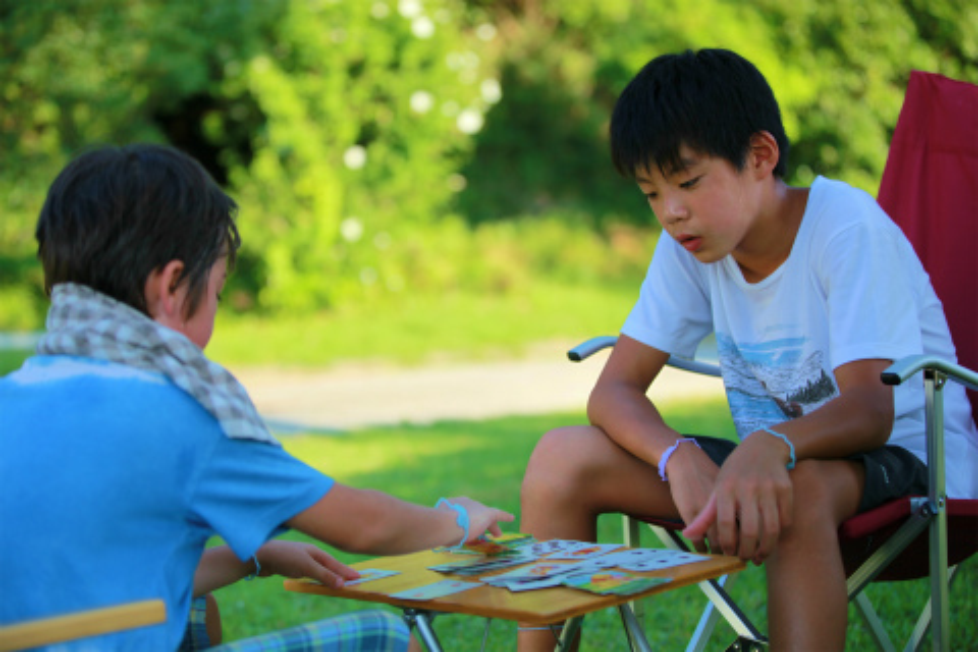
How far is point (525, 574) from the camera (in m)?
1.72
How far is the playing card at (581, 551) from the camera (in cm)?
189.1
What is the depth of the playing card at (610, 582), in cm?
159.3
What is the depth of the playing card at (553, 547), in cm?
195.3
